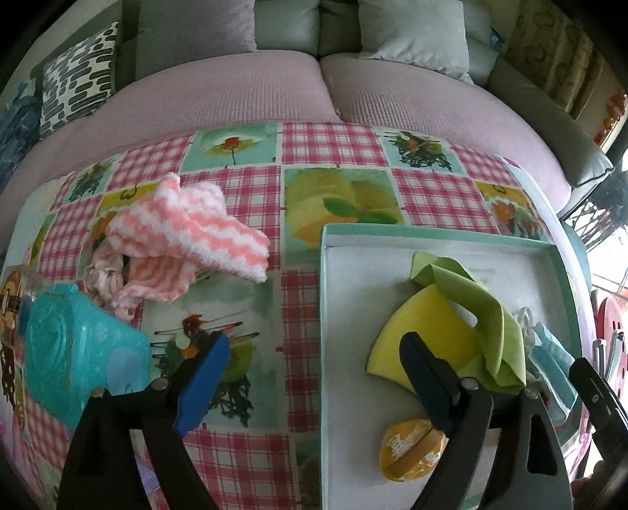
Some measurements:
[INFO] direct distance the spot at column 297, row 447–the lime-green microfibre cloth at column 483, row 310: 155 mm
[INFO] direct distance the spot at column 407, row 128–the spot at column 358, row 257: 282 mm
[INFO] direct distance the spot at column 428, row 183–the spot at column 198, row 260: 247 mm
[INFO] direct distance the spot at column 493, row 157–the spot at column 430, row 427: 409 mm
